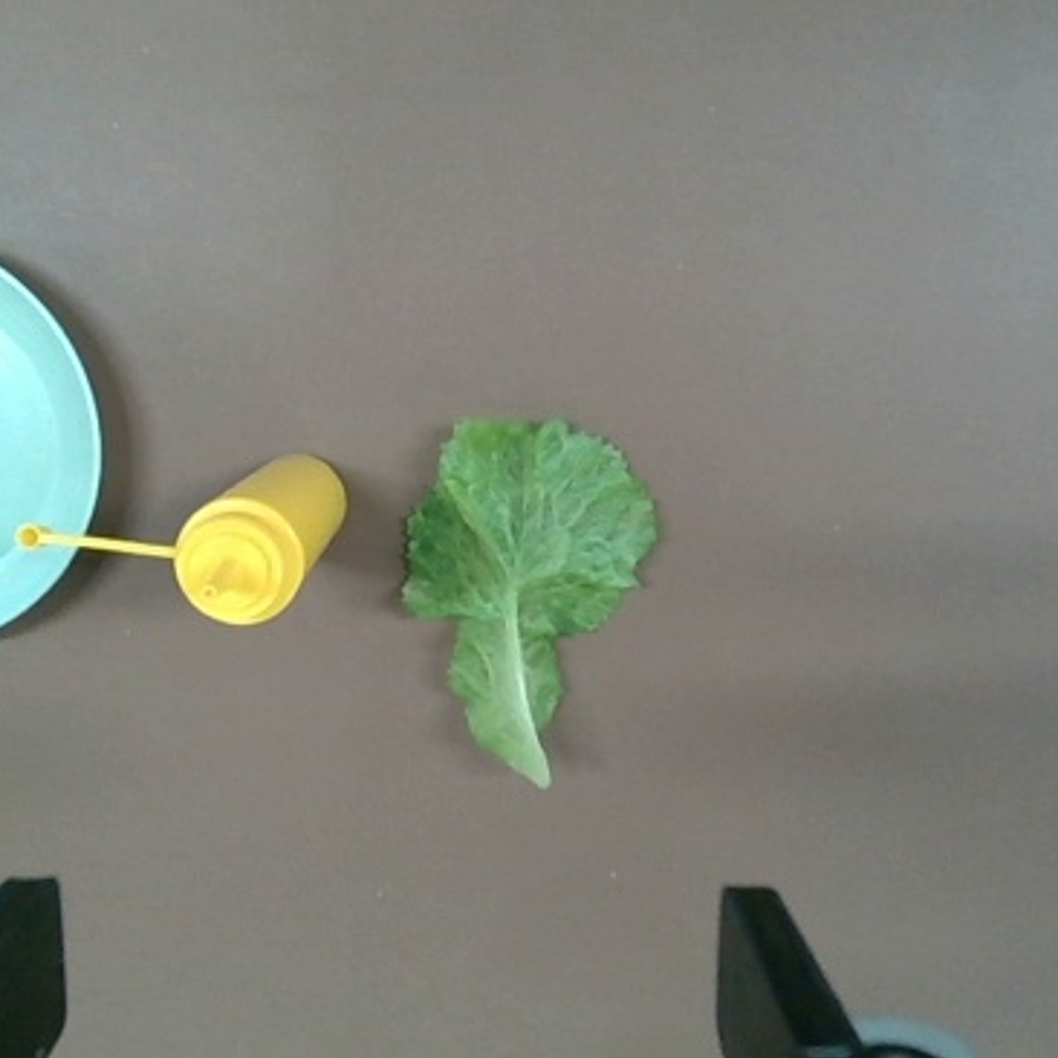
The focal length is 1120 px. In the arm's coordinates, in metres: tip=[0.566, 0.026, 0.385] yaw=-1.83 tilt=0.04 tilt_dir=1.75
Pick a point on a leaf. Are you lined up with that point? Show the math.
Leaf: pixel (530, 536)
Spot straight below the gripper: (473, 527)
Error right in the picture ≈ 0.027 m
Error up in the picture ≈ -0.003 m
Picture right, in the arm's axes = (cos(yaw), sin(yaw)) = (cos(-1.83), sin(-1.83)) = (-0.256, -0.967)
Picture up, in the arm's axes = (-sin(yaw), cos(yaw)) = (0.967, -0.256)
Move = error right × picture right + error up × picture up = 0.027 × (-0.256, -0.967) + (-0.003) × (0.967, -0.256) = (-0.010, -0.025) m
Target = tip + move = (0.566, 0.026) + (-0.010, -0.025) = (0.556, 0.001) m
Distance to move = √((-0.010)² + (-0.025)²) = 0.027 m
Lined up (within 0.02 m)? 0.027 ≥ 0.02, so no
